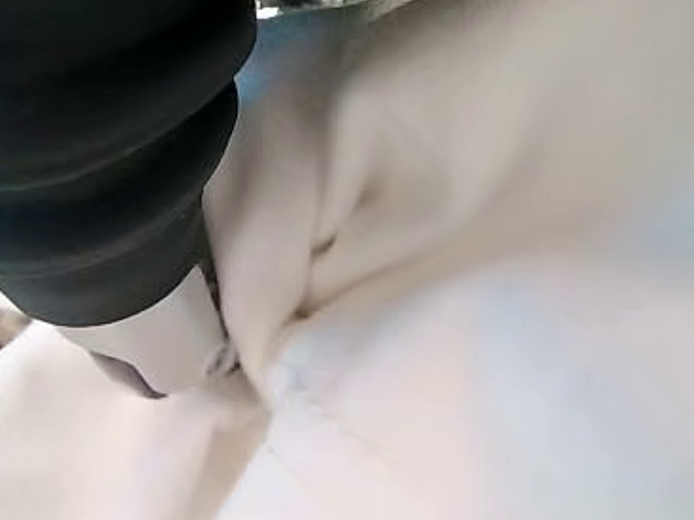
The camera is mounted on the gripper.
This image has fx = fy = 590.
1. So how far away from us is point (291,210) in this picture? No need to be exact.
8 centimeters
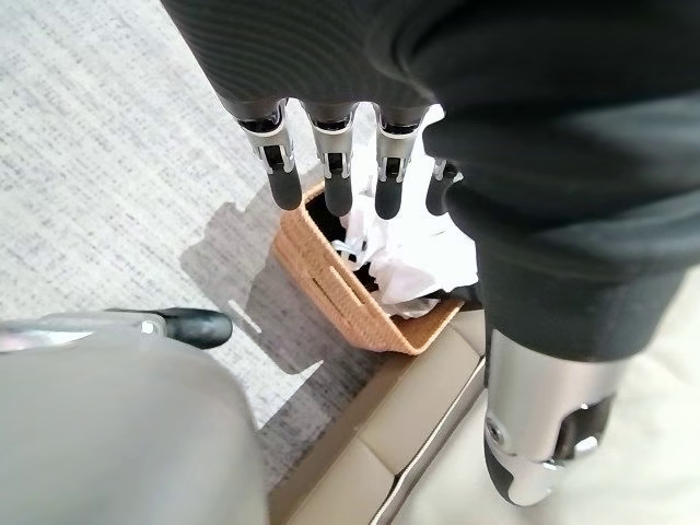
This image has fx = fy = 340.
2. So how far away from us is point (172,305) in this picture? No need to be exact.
55 centimeters
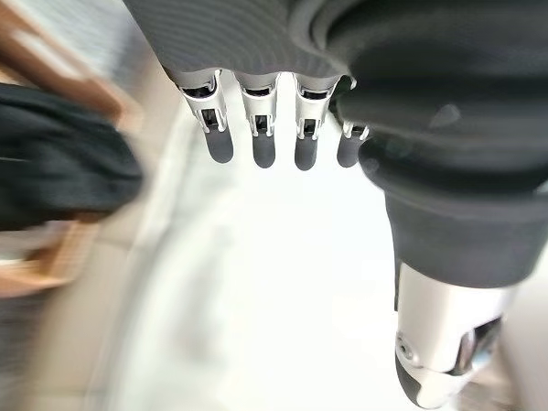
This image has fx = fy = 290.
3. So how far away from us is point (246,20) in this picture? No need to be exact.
7 centimeters
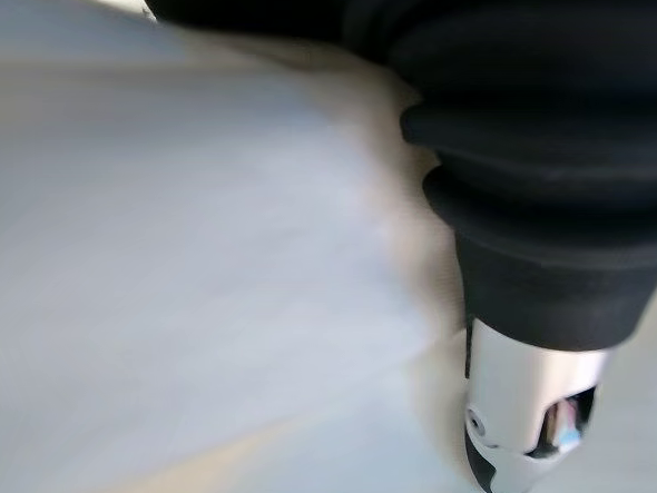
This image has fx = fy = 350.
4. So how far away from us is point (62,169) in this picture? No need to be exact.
7 centimeters
